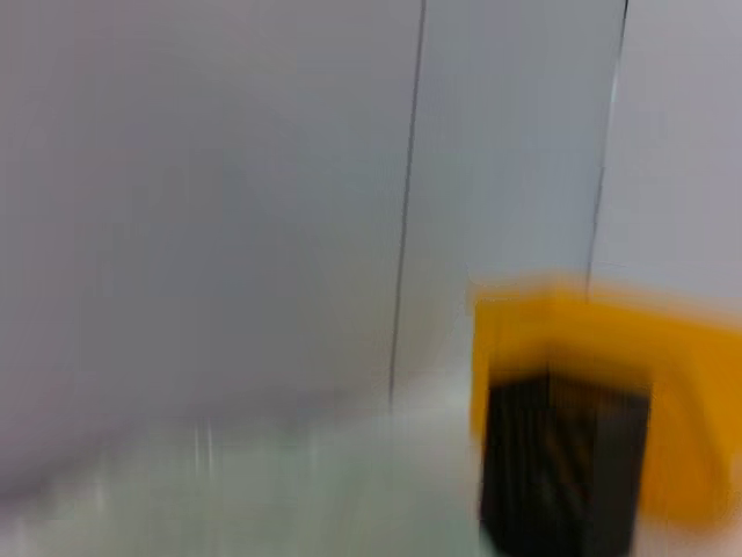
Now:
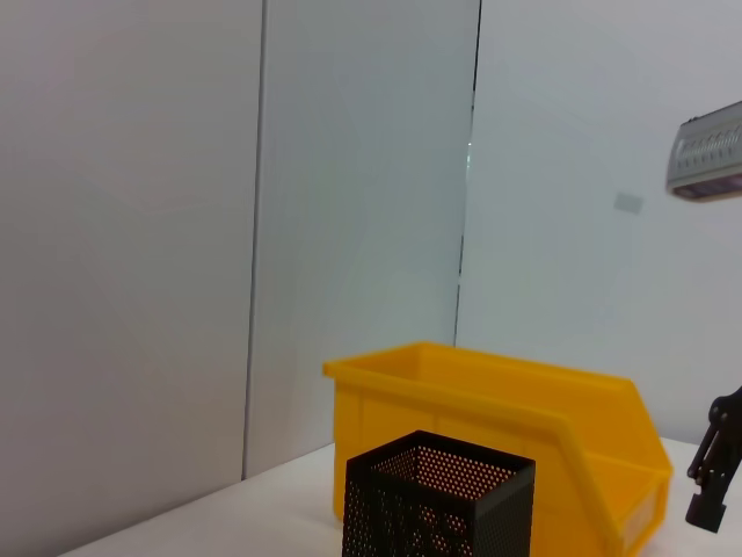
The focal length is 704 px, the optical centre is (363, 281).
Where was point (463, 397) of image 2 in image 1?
[591, 336]
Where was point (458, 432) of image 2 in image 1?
[584, 366]
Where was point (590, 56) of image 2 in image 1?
out of view
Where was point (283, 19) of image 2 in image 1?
out of view
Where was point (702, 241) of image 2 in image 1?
out of view
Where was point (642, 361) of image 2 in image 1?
out of view
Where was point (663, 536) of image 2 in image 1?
out of view
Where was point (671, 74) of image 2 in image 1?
out of view
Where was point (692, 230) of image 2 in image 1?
out of view
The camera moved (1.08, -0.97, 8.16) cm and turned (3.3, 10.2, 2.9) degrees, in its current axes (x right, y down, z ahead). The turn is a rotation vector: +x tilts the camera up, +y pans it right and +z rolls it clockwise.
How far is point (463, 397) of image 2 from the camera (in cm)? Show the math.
Same point in image 1: (591, 336)
Lens distortion: small
Without the rotation = (591, 336) rotated by (-3.3, -10.2, -2.9) degrees = (463, 366)
Shift in y = 366 − 397 = -31 px
Pixels from centre = 366 − 281 = 85 px
Depth = (focal length × move down − pixels from centre × move ahead) / shift = (704 × (-0.97) − 85 × 8.16) / (-31) = (-682.88 − 693.6) / (-31) = -1376.48 / (-31) = 44.4 cm
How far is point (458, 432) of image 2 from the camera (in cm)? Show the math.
Same point in image 1: (584, 366)
Lens distortion: small
Without the rotation = (584, 366) rotated by (-3.3, -10.2, -2.9) degrees = (458, 396)
Shift in y = 396 − 432 = -36 px
Pixels from centre = 396 − 281 = 115 px
Depth = (focal length × move down − pixels from centre × move ahead) / shift = (704 × (-0.97) − 115 × 8.16) / (-36) = (-682.88 − 938.4) / (-36) = -1621.28 / (-36) = 45.0 cm
